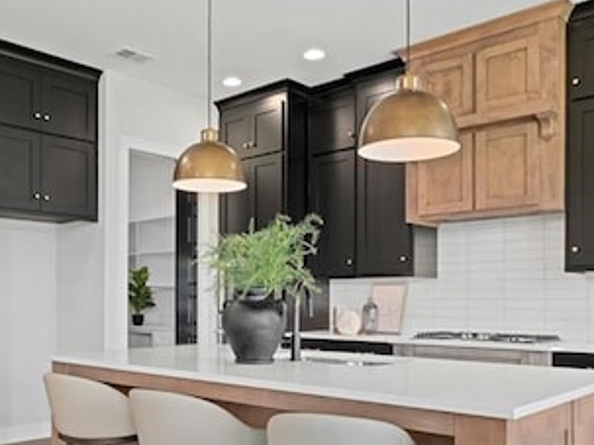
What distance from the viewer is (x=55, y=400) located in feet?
9.50

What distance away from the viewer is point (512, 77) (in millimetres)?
4466

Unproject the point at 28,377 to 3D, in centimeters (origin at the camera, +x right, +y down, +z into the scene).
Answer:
(-215, 124, 529)

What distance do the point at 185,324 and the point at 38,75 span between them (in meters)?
2.95

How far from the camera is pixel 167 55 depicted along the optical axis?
198 inches

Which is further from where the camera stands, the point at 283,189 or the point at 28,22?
the point at 283,189

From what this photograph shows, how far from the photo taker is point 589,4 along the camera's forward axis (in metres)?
4.29

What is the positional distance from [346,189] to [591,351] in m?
2.23

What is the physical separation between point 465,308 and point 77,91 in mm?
3308

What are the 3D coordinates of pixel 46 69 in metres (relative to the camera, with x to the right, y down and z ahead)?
(-1.83, -1.11, 4.98)

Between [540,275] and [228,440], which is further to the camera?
[540,275]

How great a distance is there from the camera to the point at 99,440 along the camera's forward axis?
279 cm

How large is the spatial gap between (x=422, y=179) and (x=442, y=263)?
28.8 inches

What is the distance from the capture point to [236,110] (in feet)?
19.9

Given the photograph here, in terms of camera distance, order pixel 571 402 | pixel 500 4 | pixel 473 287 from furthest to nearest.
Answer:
1. pixel 473 287
2. pixel 500 4
3. pixel 571 402

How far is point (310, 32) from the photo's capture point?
15.1 ft

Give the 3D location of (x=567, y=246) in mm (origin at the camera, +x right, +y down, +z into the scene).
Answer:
(1644, 156, 4378)

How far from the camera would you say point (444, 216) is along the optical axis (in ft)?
15.9

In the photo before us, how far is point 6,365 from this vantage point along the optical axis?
5166 mm

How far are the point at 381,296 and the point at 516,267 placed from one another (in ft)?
3.61

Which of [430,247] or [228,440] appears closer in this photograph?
[228,440]

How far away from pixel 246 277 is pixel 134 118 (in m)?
3.09

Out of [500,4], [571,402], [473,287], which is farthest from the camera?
[473,287]
